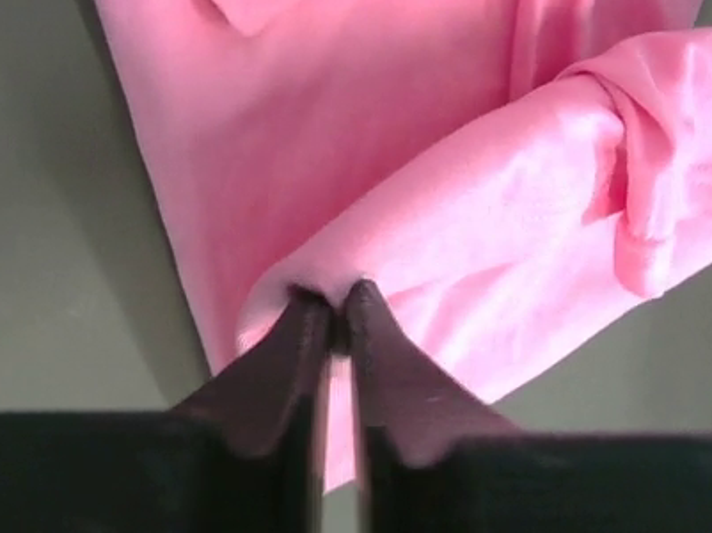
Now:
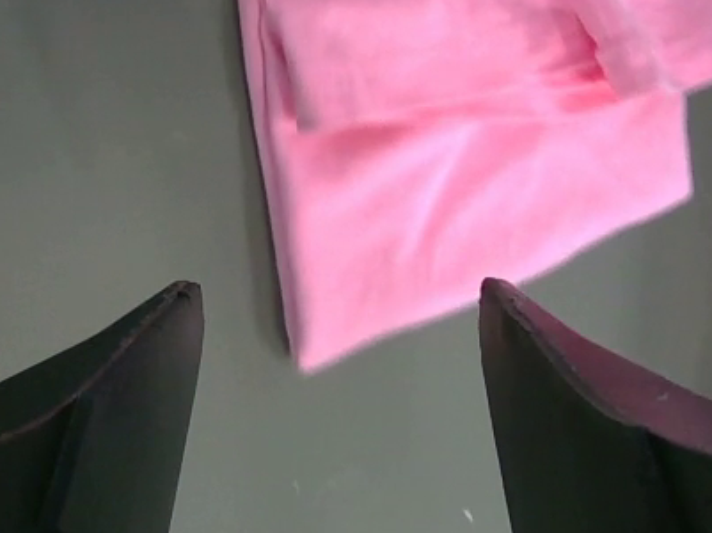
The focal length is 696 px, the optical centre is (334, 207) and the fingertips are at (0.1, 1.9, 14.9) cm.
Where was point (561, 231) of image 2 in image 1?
[573, 321]
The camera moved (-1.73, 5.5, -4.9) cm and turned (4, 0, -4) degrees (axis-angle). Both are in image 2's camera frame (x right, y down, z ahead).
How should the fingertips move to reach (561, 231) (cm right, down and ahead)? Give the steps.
In image 1: (573, 321)
Lens distortion: small
Corrected for the turn = (573, 321) rotated by (-4, 0, 4) degrees = (566, 388)
Shift in y = 388 - 231 = 157 px
Pixels from centre = 388 - 207 = 181 px
Depth = (focal length · move down - pixels from centre · move ahead) / shift = (696 · 5.5 - 181 · (-4.9)) / 157 = (3828 - (-886.9)) / 157 = 4714.9 / 157 = 30.0 cm
Right of the camera = (x - centre x) · depth / focal length = (561 - 334) · 30.0 / 696 = 9.8 cm
Down from the camera = (y - centre y) · depth / focal length = (231 - 207) · 30.0 / 696 = 1.0 cm
From the fingertips = (right, down, depth) - fingertips = (9.8, 1.0, 30.0) - (0.1, 1.9, 14.9) = (9.7, -0.9, 15.1) cm
Would the fingertips close on that exact spot? no
